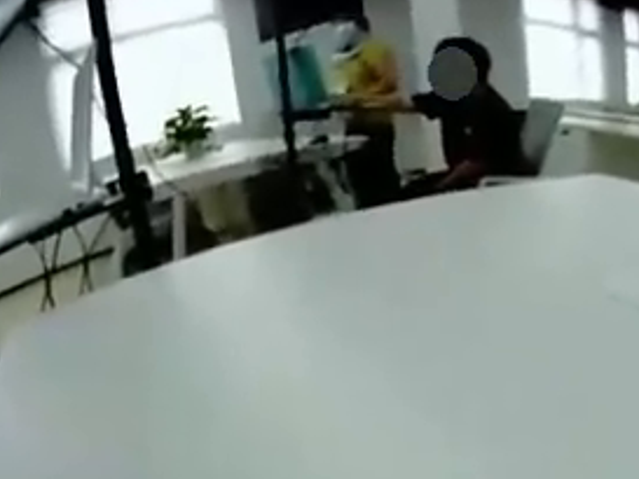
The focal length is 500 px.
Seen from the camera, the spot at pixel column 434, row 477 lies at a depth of 22.4 centimeters.
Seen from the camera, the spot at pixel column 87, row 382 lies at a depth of 38.7 centimeters.
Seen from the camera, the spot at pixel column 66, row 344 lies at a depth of 47.6 centimeters.
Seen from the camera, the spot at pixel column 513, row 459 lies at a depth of 22.6 centimeters.
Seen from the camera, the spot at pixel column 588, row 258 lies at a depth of 49.9 centimeters.
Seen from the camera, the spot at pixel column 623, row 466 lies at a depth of 20.4 centimeters.
